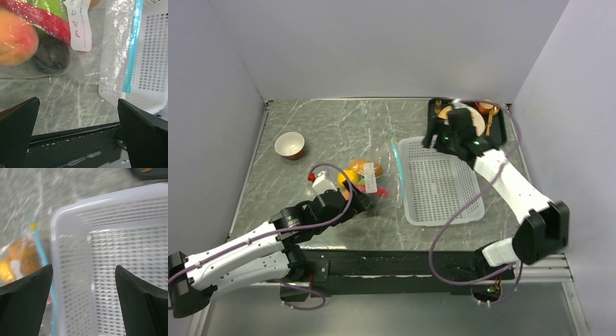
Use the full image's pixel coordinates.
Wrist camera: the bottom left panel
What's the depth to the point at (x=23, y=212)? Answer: Around 43.4 cm.
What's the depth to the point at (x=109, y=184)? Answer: Around 32.4 cm.
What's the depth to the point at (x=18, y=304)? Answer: Around 8.1 cm.
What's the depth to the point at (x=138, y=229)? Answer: Around 29.9 cm.
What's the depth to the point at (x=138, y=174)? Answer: Around 29.2 cm.
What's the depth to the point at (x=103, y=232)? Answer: Around 33.1 cm.
